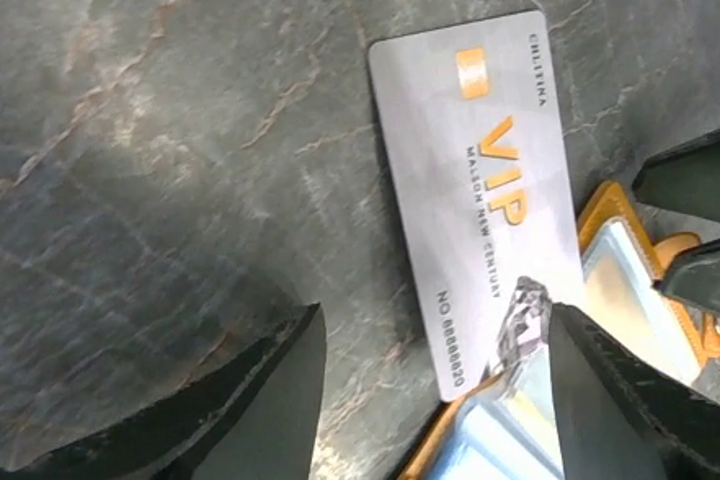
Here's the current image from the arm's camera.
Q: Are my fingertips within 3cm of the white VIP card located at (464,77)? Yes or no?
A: No.
